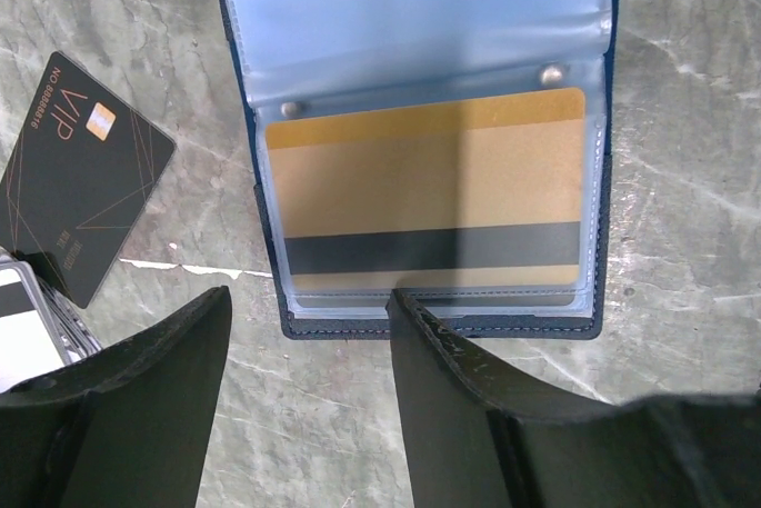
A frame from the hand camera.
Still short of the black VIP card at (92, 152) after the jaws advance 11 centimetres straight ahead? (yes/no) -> no
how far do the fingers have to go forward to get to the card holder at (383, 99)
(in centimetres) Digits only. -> 3.1
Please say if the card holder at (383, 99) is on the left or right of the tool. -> right
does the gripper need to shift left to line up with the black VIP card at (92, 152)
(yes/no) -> yes
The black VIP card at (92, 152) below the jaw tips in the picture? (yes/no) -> no
